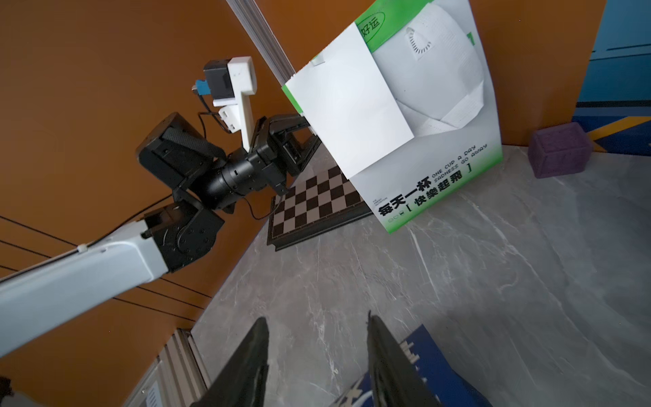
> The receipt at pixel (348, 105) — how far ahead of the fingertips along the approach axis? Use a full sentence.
The along-axis distance from the fingertips to the receipt at pixel (348, 105) works out to 209 mm.
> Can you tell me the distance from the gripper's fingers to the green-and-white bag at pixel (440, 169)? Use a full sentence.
From the fingertips, the distance to the green-and-white bag at pixel (440, 169) comes to 277 mm.
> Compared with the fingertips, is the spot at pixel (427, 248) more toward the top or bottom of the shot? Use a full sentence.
The spot at pixel (427, 248) is nearer the top of the shot than the fingertips.
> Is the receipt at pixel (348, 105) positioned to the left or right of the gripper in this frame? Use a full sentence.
To grasp the receipt at pixel (348, 105), the jaws have to slide right.
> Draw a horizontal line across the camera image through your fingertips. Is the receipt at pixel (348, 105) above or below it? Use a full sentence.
In the camera image, the receipt at pixel (348, 105) is above the fingertips.
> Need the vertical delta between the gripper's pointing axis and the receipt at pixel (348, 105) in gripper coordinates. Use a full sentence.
In the wrist view, the vertical jog that puts the tool tip in line with the receipt at pixel (348, 105) is 61 mm up.
